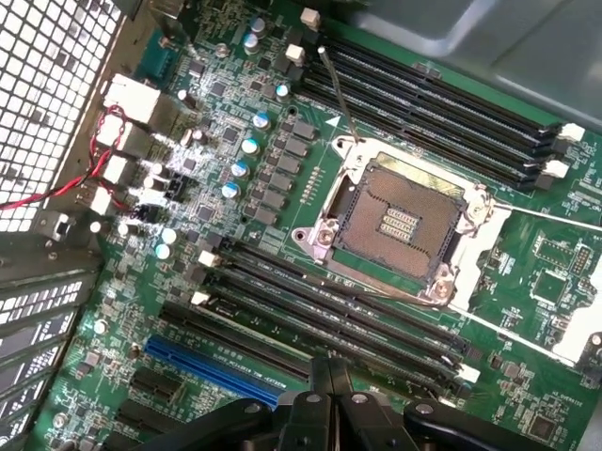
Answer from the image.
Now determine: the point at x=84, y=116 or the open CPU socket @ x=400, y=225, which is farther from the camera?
It would be the open CPU socket @ x=400, y=225.
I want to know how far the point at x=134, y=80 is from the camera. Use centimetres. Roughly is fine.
It's roughly 20 cm from the lens.
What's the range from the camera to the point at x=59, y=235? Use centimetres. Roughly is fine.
It's about 18 cm away.
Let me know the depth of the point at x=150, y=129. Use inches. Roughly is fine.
Estimated at 8 in.
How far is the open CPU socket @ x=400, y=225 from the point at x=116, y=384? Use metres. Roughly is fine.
Best guess: 0.18 m.
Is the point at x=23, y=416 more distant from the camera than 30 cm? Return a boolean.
false
